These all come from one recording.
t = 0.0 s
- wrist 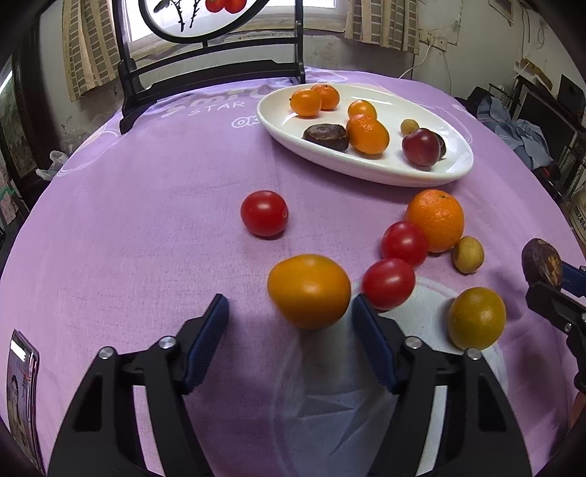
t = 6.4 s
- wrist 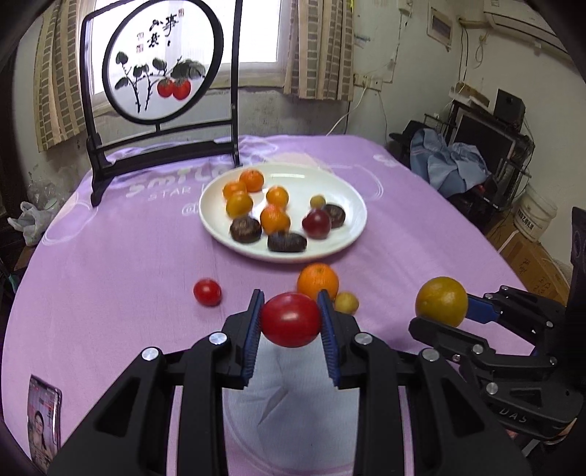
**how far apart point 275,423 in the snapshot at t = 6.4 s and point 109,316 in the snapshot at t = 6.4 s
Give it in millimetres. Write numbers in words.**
two hundred twenty millimetres

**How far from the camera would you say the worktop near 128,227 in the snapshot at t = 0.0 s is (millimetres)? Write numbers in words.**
one hundred fifty-six millimetres

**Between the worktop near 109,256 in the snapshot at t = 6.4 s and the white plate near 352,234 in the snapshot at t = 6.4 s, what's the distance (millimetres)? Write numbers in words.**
three hundred fifty-seven millimetres

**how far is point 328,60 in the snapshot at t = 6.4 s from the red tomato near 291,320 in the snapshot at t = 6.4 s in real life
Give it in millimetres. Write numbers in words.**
one thousand forty millimetres

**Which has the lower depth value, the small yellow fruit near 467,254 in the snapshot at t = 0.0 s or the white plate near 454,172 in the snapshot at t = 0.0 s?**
the small yellow fruit

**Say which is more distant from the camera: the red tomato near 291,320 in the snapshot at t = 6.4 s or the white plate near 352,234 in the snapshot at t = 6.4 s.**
the white plate

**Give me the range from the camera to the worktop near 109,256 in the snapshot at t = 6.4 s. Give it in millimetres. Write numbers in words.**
two hundred fifty-seven millimetres

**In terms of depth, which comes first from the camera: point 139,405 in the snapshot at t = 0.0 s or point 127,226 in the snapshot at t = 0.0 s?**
point 139,405 in the snapshot at t = 0.0 s

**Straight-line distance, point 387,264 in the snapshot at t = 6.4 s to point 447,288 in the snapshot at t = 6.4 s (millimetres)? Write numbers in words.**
one hundred eighty-seven millimetres

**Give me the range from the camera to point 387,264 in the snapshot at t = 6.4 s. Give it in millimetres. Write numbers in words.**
two hundred ninety-five millimetres

